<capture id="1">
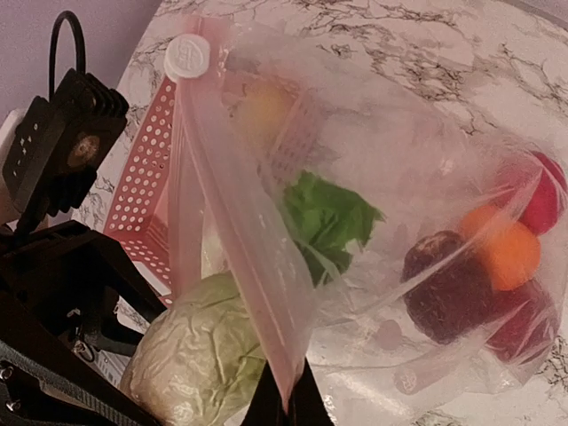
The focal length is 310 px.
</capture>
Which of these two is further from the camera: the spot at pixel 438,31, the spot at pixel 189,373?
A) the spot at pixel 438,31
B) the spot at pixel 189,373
A)

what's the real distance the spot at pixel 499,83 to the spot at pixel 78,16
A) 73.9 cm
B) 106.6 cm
A)

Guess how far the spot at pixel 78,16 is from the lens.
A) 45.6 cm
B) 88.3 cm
A)

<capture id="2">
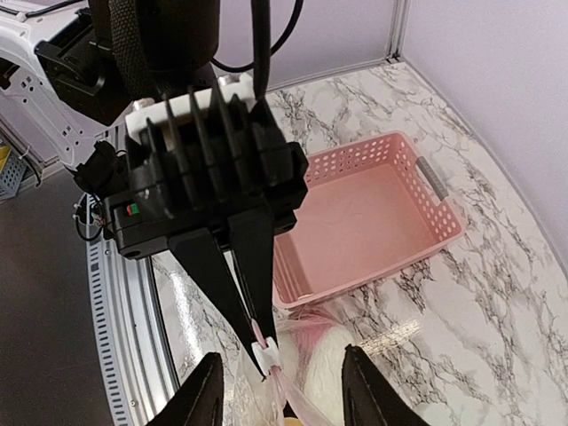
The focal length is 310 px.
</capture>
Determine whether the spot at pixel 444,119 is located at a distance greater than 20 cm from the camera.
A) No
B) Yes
B)

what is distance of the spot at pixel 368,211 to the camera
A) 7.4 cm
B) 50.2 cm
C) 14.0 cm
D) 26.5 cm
B)

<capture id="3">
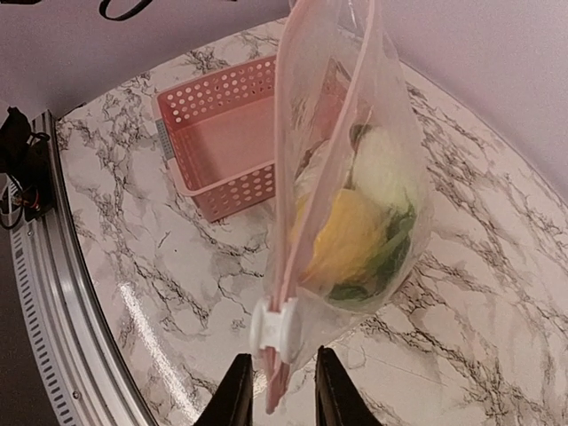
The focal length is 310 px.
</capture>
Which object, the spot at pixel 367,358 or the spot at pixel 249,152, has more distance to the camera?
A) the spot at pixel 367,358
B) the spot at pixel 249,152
B)

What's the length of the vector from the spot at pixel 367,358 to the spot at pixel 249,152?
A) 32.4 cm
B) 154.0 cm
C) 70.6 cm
A)

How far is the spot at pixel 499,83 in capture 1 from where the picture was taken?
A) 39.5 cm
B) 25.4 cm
B)

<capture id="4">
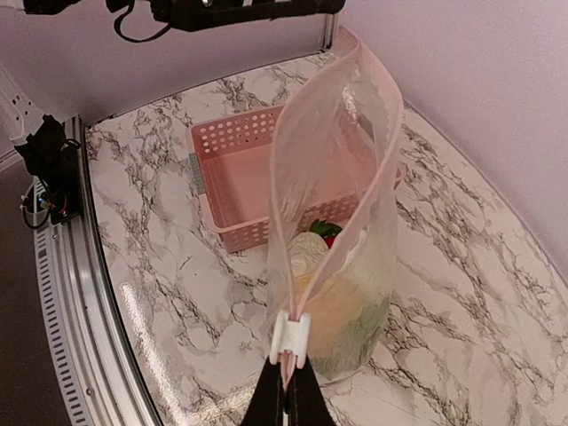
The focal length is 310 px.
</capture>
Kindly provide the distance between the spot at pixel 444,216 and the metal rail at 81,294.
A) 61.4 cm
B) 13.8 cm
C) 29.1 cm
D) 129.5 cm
A)

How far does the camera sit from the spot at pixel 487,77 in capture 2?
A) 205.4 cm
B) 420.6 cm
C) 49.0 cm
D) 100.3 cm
C)

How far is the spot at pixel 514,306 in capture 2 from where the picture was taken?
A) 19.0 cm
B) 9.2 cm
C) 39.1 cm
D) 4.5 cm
C)

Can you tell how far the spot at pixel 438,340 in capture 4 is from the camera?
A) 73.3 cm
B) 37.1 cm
B)

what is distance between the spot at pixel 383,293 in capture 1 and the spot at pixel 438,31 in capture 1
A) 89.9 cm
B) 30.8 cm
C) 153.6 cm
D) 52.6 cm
B)

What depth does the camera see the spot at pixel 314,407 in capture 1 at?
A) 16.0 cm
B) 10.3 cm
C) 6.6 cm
C)

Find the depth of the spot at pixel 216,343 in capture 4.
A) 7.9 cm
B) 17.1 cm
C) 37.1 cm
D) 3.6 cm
C)

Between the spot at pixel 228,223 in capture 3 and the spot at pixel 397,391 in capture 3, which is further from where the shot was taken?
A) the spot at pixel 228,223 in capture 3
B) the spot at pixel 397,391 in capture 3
A)

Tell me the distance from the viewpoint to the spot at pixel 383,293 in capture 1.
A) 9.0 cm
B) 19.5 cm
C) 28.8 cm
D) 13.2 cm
C)

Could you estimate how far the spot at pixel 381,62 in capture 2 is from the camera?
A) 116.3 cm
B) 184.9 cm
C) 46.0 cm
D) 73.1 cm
D)

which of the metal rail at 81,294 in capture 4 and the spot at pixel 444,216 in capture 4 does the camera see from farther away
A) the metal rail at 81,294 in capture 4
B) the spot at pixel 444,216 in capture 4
B)

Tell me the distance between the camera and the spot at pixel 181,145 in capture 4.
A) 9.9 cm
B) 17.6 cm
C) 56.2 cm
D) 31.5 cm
C)

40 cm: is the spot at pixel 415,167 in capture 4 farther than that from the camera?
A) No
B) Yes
B)

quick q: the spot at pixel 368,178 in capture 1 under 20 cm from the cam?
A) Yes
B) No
B)

